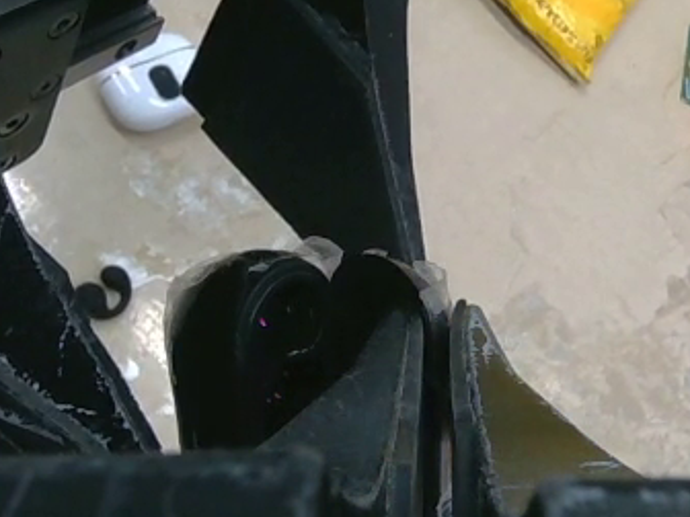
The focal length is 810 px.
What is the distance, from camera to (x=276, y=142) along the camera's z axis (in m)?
0.176

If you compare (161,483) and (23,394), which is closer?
(161,483)

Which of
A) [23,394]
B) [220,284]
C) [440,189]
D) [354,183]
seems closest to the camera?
[23,394]

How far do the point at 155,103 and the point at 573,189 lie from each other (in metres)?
0.262

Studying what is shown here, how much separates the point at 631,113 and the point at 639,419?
208 millimetres

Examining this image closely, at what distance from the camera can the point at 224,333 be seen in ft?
0.438

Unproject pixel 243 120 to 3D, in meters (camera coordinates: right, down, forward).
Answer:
(-0.022, -0.030, 0.180)

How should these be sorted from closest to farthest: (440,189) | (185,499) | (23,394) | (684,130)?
(185,499) → (23,394) → (440,189) → (684,130)

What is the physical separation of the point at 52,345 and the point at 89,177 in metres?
0.320

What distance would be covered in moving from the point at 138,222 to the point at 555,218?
0.816ft

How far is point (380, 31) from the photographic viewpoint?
0.485ft

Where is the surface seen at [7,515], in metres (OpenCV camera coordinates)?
(-0.014, 0.010, 0.035)

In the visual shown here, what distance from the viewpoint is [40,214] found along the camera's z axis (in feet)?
1.333

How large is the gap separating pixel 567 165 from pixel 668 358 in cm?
14.1

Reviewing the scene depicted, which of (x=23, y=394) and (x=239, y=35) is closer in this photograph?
(x=23, y=394)

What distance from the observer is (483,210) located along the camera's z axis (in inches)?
19.06

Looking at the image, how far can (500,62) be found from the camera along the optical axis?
51.3 cm

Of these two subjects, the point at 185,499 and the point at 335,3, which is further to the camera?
the point at 335,3

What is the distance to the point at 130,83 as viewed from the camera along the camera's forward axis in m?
0.411

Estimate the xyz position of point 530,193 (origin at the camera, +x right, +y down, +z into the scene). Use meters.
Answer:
(0.117, -0.041, 0.497)

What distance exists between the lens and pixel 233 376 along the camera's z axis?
0.437 feet

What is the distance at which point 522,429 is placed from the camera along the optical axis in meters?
0.085

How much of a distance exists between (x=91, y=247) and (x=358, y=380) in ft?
1.086
